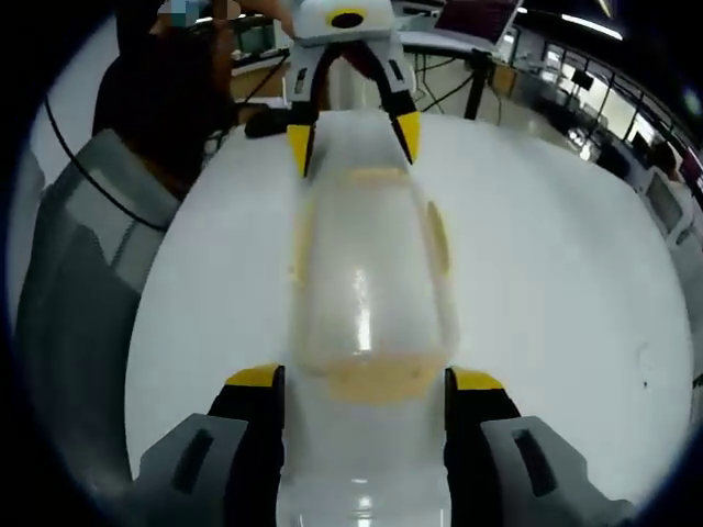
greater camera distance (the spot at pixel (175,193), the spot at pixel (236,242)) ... spot at pixel (175,193)
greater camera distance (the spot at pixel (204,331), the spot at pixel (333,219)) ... spot at pixel (333,219)
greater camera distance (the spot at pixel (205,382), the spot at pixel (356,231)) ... spot at pixel (356,231)
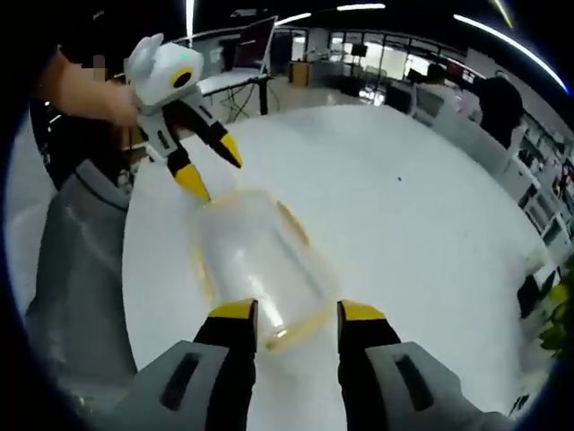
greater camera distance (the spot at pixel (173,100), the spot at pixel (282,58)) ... spot at pixel (282,58)
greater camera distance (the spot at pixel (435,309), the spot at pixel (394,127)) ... spot at pixel (394,127)
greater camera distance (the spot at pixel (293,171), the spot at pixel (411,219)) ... spot at pixel (293,171)
